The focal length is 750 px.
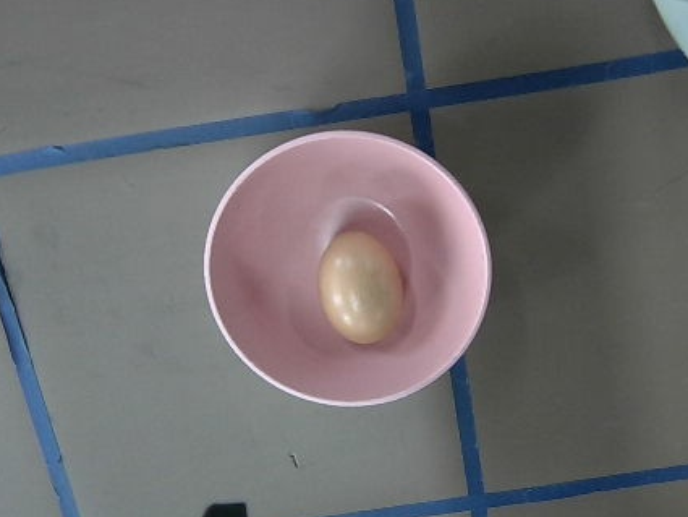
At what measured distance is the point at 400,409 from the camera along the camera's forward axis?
0.429m

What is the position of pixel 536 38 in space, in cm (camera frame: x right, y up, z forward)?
(9.7, 11.1, 36.8)

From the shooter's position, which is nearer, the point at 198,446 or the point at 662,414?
the point at 662,414

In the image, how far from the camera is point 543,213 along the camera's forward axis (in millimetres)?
392

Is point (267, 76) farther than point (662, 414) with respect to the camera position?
No

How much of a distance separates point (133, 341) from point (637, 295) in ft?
0.919

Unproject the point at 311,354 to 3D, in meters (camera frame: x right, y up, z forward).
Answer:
(-0.016, -0.049, 0.391)

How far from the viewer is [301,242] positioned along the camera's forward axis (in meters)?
0.399

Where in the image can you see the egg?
(360, 287)

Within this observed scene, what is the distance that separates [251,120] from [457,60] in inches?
4.33

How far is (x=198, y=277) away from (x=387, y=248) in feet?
0.346

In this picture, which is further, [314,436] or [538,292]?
[314,436]

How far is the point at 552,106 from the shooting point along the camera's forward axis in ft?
1.234

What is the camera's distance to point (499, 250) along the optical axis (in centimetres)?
39.9

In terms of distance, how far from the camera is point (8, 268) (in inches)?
16.74

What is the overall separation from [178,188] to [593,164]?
219 mm

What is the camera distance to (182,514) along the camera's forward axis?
45.9 cm

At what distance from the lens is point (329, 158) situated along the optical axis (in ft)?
1.171
